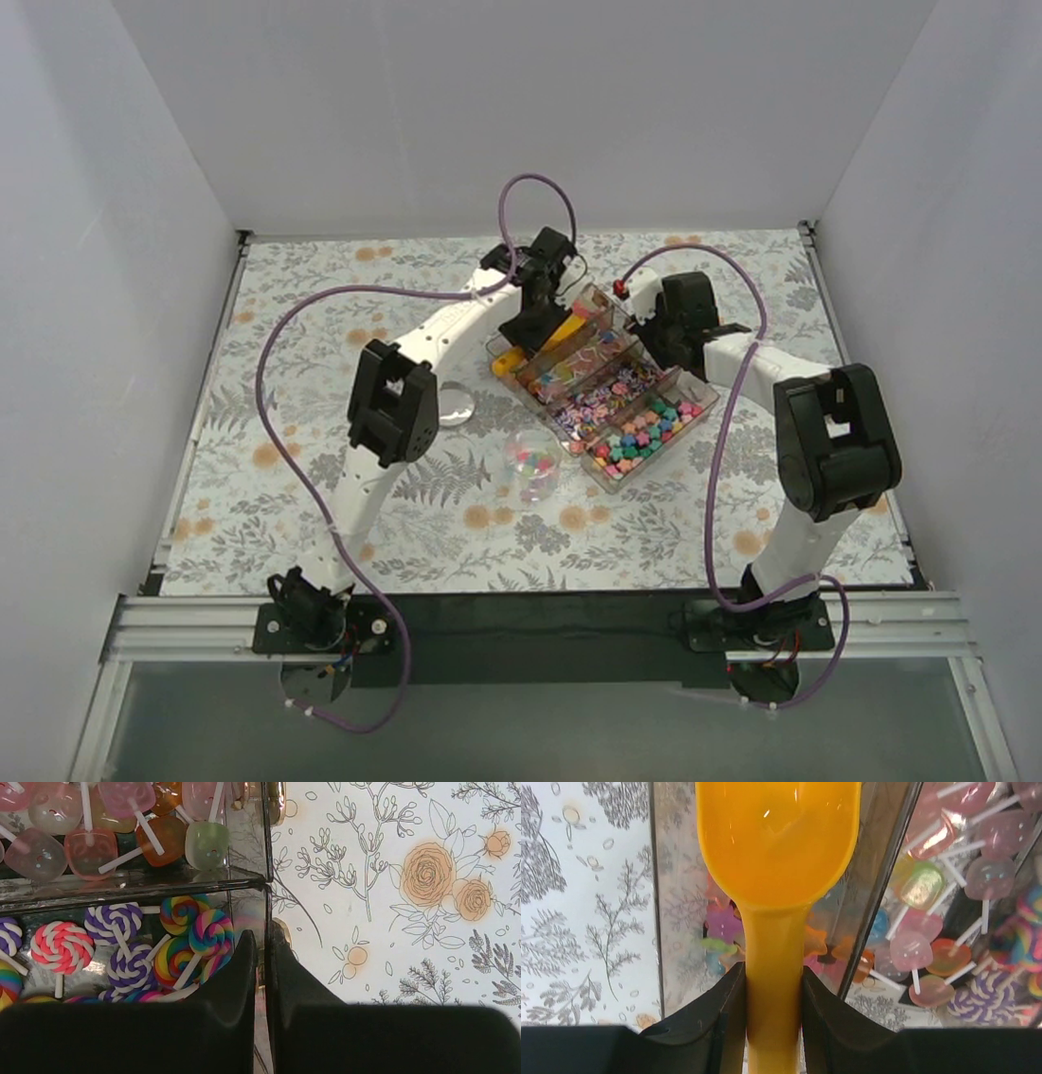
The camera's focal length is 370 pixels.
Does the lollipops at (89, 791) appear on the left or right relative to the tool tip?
left
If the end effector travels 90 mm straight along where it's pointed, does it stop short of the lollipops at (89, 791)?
no
